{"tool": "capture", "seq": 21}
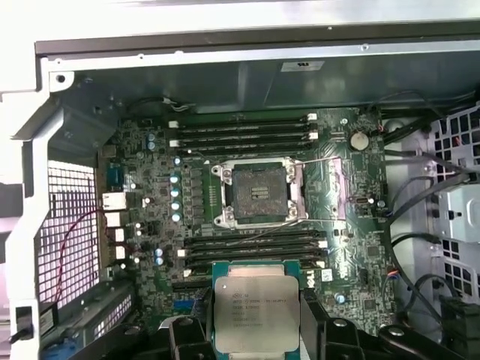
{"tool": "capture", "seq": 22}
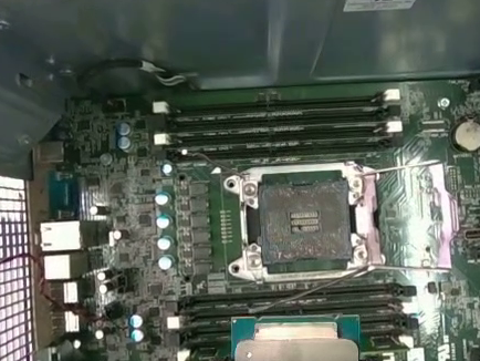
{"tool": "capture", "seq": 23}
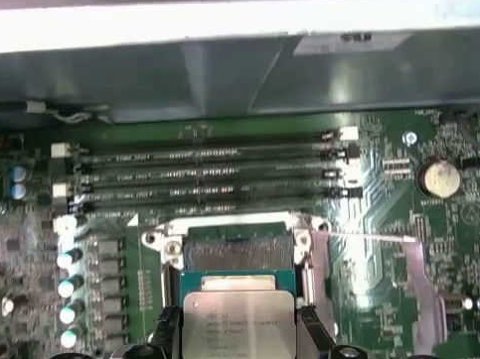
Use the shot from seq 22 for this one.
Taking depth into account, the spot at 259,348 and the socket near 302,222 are 14.5cm apart.
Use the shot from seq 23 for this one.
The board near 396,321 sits 22.5cm from the camera.
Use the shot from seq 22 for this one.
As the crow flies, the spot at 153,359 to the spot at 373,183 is 18.3cm.
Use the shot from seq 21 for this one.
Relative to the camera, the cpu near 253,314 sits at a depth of 15.0cm.
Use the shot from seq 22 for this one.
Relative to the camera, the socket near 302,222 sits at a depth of 28.6cm.
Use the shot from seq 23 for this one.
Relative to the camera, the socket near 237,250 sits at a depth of 21.4cm.
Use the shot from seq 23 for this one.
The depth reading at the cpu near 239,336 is 15.2cm.
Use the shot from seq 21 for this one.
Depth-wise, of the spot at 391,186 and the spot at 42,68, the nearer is the spot at 42,68.
